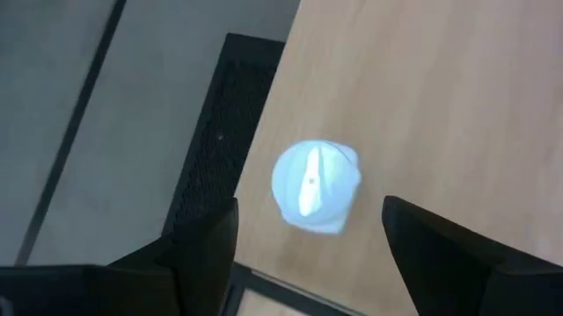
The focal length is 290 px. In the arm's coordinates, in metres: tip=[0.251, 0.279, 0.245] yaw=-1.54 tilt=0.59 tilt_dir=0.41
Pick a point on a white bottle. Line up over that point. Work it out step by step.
White bottle: at (315, 175)
Spot straight below the gripper: (316, 211)
Offset right in the picture ≈ 0.000 m
Offset up in the picture ≈ 0.015 m
Picture right, in the arm's axes = (cos(yaw), sin(yaw)) = (cos(-1.54), sin(-1.54)) = (0.031, -1.000)
Picture up, in the arm's axes = (-sin(yaw), cos(yaw)) = (1.000, 0.031)
Move = offset right × picture right + offset up × picture up = 0.000 × (0.031, -1.000) + 0.015 × (1.000, 0.031) = (0.015, 0.000) m
Target = tip + move = (0.251, 0.279) + (0.015, 0.000) = (0.266, 0.279) m
Distance to move = √(0.015² + 0.000²) = 0.015 m
Lined up before the move (within 0.02 m)? 0.015 < 0.02, so yes
